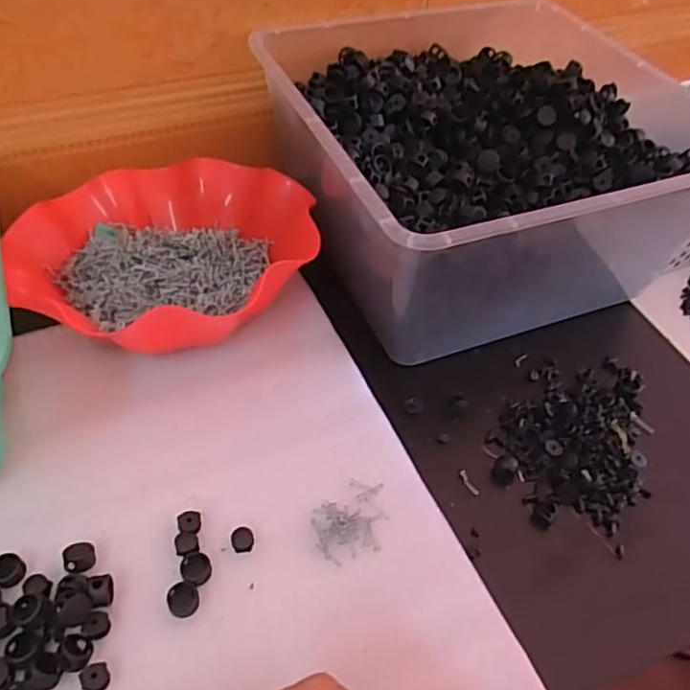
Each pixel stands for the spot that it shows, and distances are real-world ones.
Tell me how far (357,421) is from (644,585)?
0.204 meters

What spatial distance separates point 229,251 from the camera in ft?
1.689

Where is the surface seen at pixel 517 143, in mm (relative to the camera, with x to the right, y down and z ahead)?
(144, -167, 531)

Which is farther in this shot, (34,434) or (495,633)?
(34,434)

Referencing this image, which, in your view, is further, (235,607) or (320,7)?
(320,7)

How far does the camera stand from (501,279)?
0.428 m

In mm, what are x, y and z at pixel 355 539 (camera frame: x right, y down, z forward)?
(6, 116, 367)

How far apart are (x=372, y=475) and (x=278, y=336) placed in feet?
0.455

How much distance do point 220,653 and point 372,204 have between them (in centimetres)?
26.9

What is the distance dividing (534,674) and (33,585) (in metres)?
0.276

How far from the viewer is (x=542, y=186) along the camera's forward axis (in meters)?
0.483

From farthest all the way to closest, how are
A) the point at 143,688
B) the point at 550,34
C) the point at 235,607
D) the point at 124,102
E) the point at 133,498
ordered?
the point at 550,34 → the point at 124,102 → the point at 133,498 → the point at 235,607 → the point at 143,688

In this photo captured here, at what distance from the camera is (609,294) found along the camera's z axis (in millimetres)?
523

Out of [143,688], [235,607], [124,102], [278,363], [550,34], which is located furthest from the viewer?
[550,34]

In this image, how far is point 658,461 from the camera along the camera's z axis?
428mm

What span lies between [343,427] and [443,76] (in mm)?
344

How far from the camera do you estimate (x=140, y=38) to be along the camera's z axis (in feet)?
1.675

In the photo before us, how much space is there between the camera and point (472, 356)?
49.5 centimetres

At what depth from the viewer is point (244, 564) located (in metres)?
0.359

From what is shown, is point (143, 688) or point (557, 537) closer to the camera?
point (143, 688)

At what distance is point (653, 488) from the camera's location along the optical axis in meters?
0.417

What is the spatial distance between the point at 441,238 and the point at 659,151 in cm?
27.0

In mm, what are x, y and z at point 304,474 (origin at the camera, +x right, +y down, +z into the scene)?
(-26, 84, 398)
